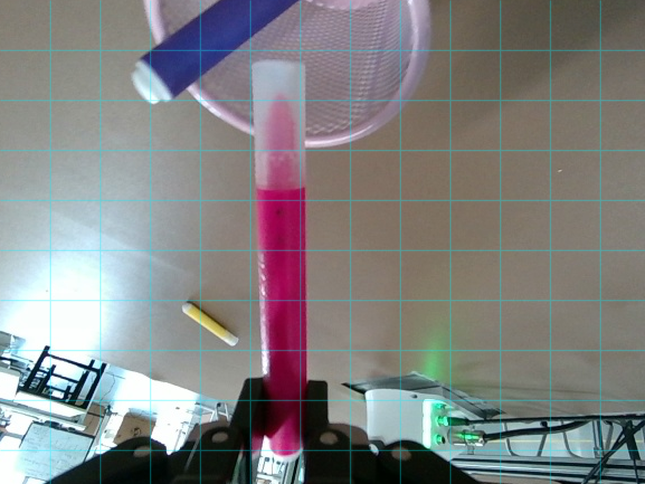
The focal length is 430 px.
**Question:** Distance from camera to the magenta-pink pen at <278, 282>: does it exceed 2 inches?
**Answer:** yes

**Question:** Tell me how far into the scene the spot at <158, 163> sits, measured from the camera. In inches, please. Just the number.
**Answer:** 14.3

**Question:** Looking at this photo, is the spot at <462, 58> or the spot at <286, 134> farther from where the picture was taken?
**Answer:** spot at <462, 58>

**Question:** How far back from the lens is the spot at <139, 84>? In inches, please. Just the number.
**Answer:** 5.1

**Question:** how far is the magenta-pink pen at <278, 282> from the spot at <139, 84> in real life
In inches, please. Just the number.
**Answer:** 2.9

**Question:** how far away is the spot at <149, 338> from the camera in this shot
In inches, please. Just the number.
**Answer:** 32.2

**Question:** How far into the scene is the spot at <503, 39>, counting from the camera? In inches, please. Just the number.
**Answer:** 8.7

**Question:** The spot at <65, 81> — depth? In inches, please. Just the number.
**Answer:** 12.0

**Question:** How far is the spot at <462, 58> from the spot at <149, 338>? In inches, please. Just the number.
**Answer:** 30.2

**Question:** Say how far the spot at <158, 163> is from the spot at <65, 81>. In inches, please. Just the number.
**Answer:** 3.5

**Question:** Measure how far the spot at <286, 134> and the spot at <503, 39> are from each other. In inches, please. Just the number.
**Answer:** 6.2

